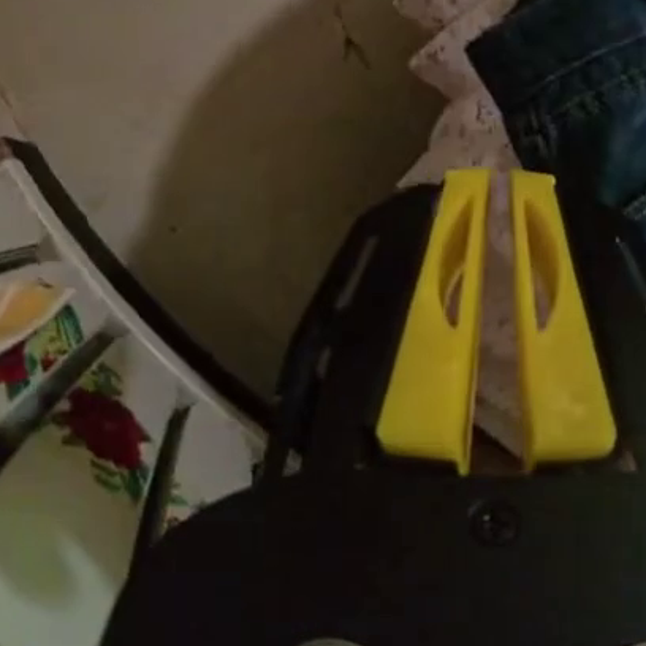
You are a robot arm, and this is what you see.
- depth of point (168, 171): 87.7 centimetres.
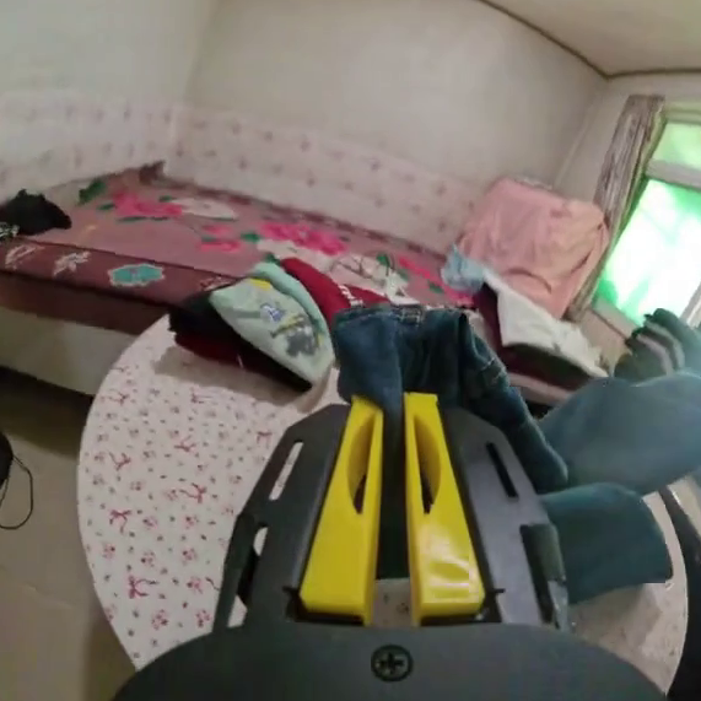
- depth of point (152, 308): 94.2 centimetres.
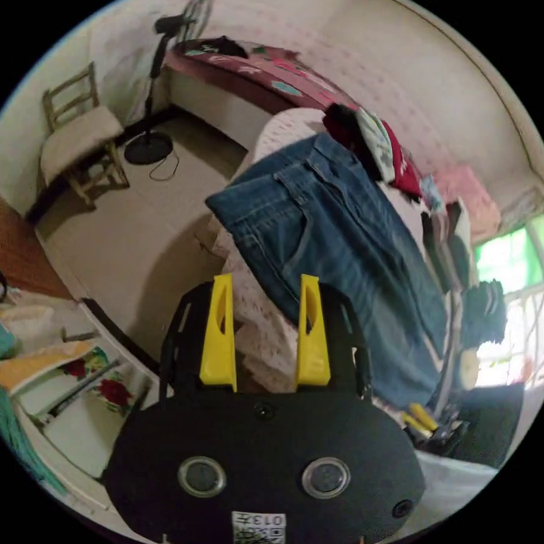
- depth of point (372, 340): 27.8 centimetres.
